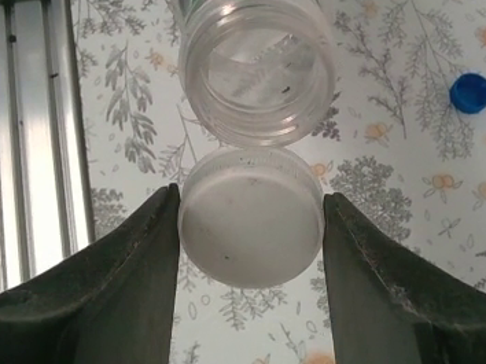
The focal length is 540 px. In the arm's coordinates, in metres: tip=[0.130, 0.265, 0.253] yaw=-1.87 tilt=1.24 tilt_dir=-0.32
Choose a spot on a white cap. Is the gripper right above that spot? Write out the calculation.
White cap: at (250, 231)
Spot straight below the gripper: (252, 203)
Error right in the picture: about -0.001 m
Error up in the picture: about -0.009 m
Picture right, in the arm's axes = (cos(yaw), sin(yaw)) = (cos(-1.87), sin(-1.87)) = (-0.295, -0.956)
Picture up, in the arm's axes = (-sin(yaw), cos(yaw)) = (0.956, -0.295)
Move = error right * picture right + error up * picture up = -0.001 * (-0.295, -0.956) + (-0.009) * (0.956, -0.295) = (-0.008, 0.004) m
Target = tip + move = (0.130, 0.265) + (-0.008, 0.004) = (0.122, 0.269) m
Length of the move = sqrt((-0.008)^2 + 0.004^2) = 0.009 m
Lined up (within 0.02 m)? 0.009 < 0.02, so yes
